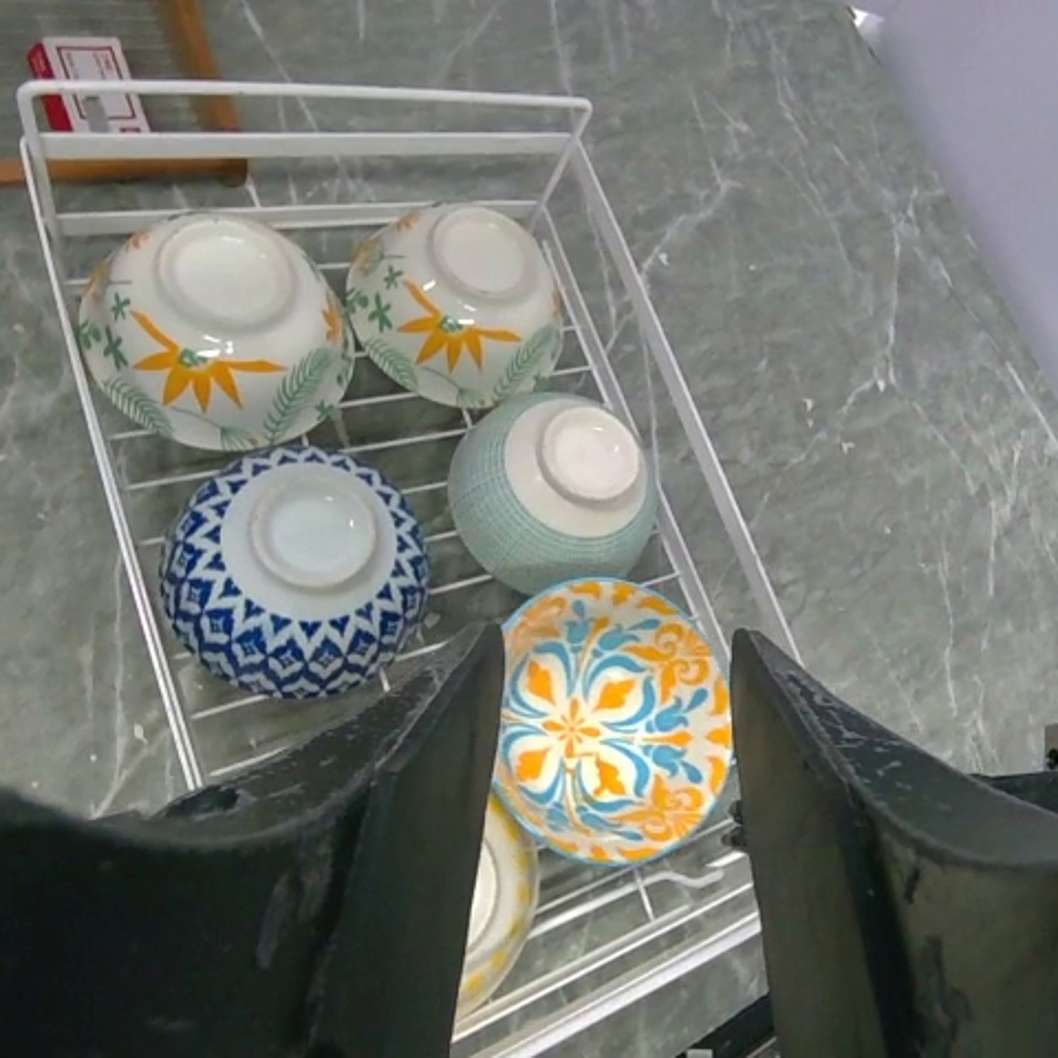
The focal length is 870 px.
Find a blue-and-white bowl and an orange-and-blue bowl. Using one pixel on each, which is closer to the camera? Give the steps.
Blue-and-white bowl: at (296, 567), depth: about 34.0 cm
Orange-and-blue bowl: at (613, 728), depth: about 39.0 cm
Comparison: 34.0 < 39.0
Answer: blue-and-white bowl
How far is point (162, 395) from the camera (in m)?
0.371
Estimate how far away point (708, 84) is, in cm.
70.1
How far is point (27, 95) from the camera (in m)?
0.349
